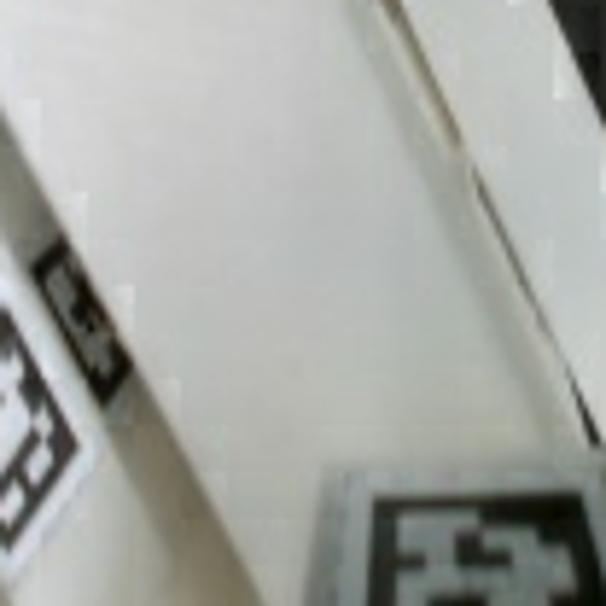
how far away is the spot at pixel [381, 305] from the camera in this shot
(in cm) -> 9.7 centimeters
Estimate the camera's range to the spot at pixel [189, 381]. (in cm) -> 10.1 centimeters
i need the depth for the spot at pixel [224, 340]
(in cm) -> 10.0 centimeters
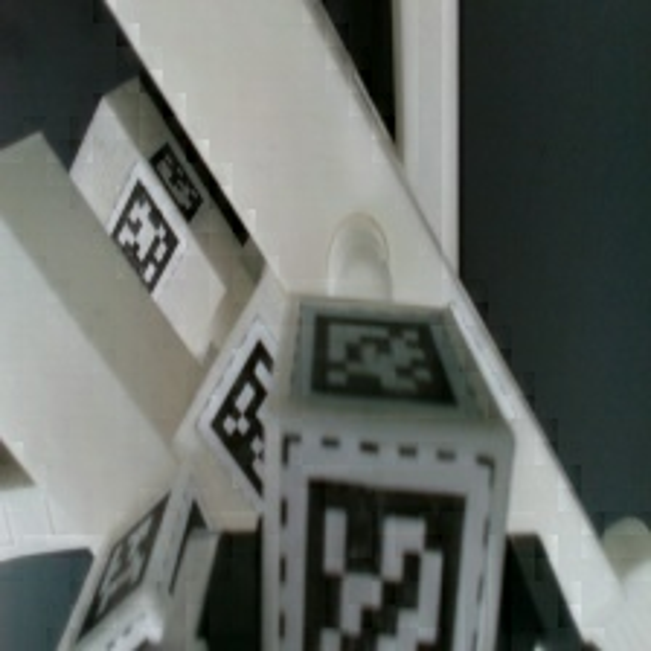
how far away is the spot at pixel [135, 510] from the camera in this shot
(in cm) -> 12.7 centimeters
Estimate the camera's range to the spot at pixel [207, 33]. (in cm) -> 10.2 centimeters
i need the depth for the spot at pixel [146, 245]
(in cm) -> 18.8 centimeters
